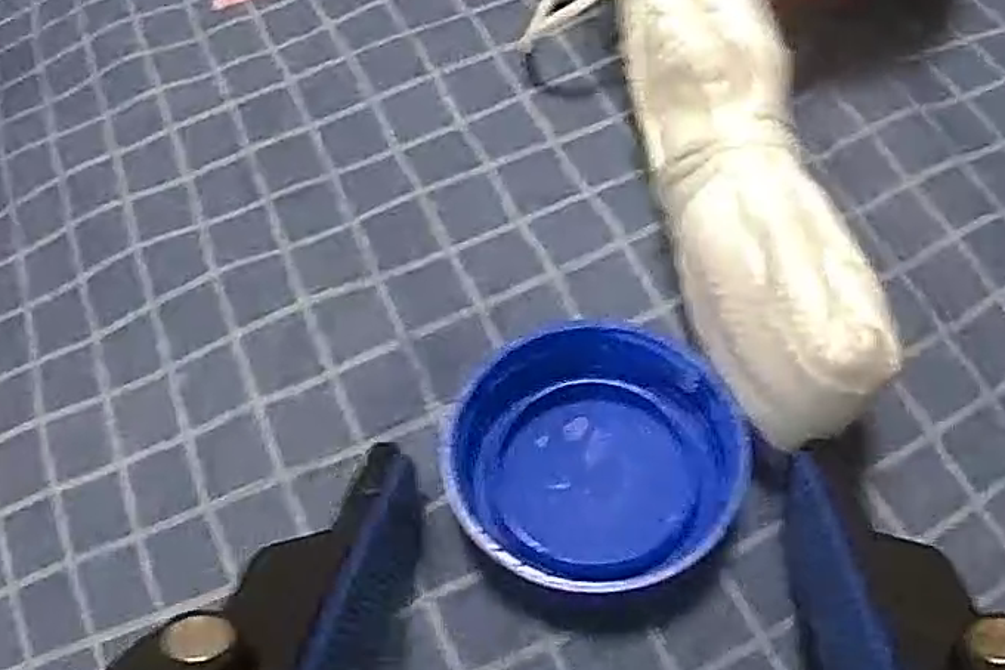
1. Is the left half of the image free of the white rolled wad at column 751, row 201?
Yes
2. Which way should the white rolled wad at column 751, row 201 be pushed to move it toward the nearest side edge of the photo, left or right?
Right
